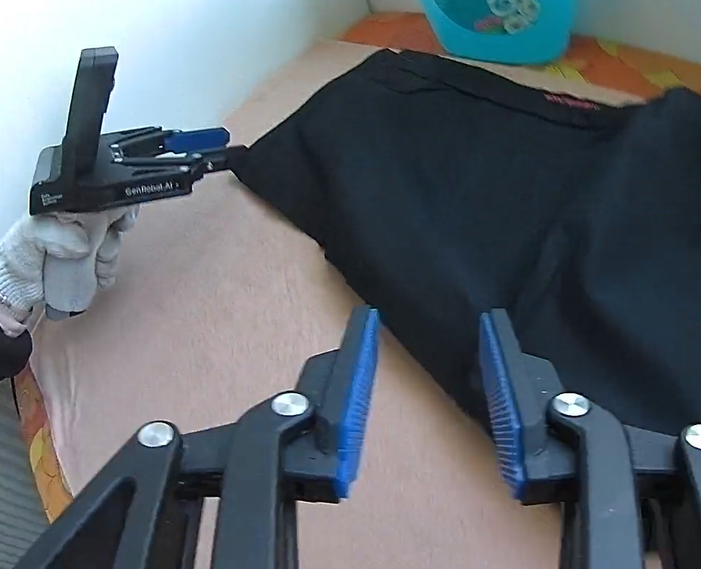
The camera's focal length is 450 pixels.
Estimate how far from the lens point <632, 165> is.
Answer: approx. 243 mm
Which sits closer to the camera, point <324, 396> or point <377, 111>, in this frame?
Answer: point <324, 396>
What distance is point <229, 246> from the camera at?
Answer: approx. 379 mm
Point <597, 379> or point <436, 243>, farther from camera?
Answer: point <436, 243>
